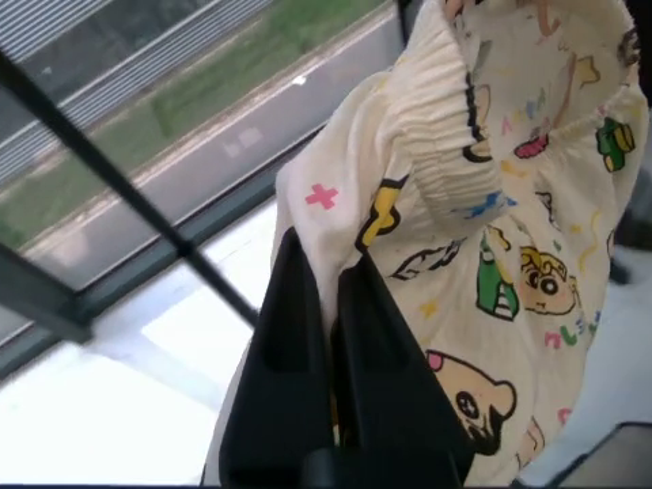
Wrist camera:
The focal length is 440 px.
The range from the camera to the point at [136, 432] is 136 cm.
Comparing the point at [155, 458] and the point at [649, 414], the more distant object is the point at [155, 458].
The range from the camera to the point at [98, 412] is 144 cm.
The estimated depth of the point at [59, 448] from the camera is 140 cm.
